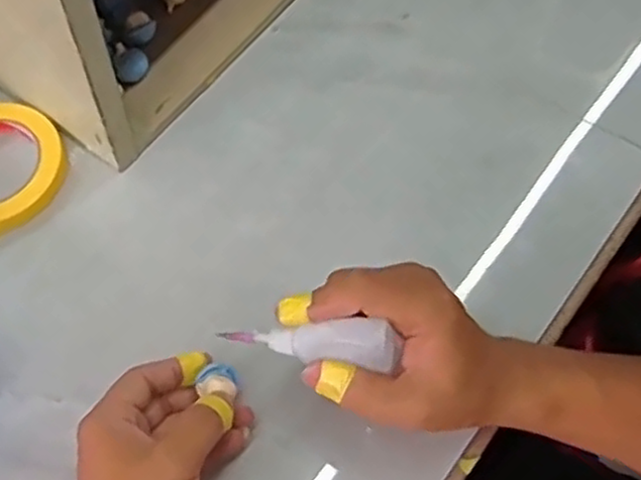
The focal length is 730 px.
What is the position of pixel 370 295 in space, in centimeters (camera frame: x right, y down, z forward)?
(2.4, 3.0, 38.5)

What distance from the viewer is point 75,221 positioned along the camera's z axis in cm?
52.1

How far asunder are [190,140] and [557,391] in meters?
0.316

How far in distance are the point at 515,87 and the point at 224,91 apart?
22.5 centimetres

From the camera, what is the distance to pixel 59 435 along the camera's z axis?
1.465ft

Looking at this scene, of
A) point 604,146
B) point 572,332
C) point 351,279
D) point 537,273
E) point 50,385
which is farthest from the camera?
point 572,332

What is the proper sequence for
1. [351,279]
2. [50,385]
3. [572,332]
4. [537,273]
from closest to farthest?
[351,279] < [50,385] < [537,273] < [572,332]

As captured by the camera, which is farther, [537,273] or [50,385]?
[537,273]

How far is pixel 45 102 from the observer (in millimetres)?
538

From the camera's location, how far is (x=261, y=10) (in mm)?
617

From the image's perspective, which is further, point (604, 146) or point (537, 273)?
point (604, 146)

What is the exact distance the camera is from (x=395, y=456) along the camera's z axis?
46.1 centimetres

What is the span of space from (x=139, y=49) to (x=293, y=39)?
0.421 feet

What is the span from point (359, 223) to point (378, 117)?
3.72 inches

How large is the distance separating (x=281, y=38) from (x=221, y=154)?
0.123 metres

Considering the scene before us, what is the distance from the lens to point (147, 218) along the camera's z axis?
529 millimetres

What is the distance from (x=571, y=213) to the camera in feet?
1.776

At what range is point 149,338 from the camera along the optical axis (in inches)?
19.10

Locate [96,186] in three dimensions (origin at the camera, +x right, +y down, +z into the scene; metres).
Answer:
(-0.173, -0.041, 0.537)

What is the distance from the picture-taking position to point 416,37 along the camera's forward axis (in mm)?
614

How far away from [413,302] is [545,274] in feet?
0.532

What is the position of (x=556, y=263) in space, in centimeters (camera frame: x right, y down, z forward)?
(15.7, 1.7, 52.0)
